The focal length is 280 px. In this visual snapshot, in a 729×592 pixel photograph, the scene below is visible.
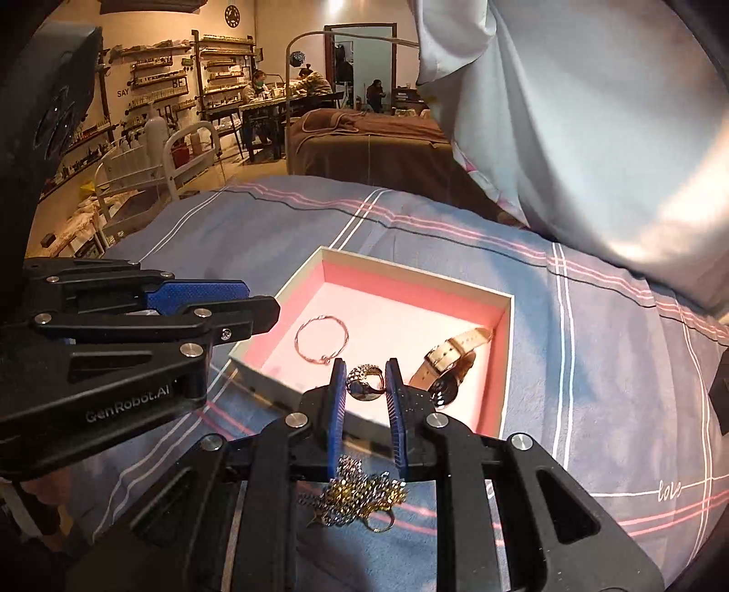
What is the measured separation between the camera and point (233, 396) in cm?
21.4

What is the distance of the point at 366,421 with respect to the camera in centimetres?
16.0

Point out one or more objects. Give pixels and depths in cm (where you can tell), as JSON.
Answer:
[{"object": "thin rose-gold bangle", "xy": [320, 339]}, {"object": "cream leather strap", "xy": [448, 364], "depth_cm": 17.8}]

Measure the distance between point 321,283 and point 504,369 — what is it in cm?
20.8

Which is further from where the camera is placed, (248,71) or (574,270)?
(248,71)

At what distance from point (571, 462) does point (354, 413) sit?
202 mm

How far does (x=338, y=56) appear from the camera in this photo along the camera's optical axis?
136.83 inches

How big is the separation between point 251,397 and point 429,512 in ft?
0.56

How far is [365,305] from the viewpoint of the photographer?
289mm

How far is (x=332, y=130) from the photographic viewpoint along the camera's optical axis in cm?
103.6

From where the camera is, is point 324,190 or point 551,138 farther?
point 324,190

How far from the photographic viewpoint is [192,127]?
69.1cm

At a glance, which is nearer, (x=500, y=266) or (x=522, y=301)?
(x=522, y=301)

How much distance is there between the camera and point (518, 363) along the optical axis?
0.23m

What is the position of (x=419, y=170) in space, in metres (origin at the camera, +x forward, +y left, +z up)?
(1.014, -0.220, 0.487)

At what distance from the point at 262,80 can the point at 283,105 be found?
98.6 centimetres

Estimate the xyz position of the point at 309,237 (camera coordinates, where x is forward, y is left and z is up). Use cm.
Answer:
(37.4, 7.5, 7.8)

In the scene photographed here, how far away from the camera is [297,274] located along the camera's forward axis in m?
0.26
